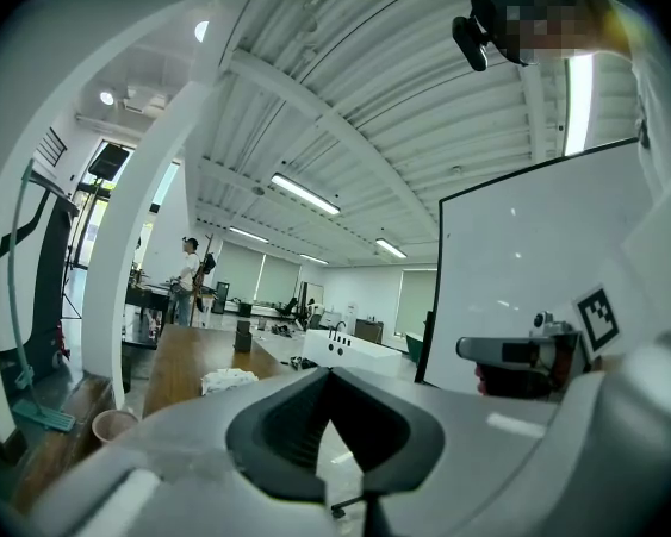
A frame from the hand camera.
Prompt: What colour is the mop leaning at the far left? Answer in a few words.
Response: Teal green

Prompt: Between point (213, 281) and the spot at (230, 379), what's closest to the camera?
Response: spot at (230, 379)

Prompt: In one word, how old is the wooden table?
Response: Unknown

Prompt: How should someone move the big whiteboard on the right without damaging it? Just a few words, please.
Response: Hold its frame, move slowly

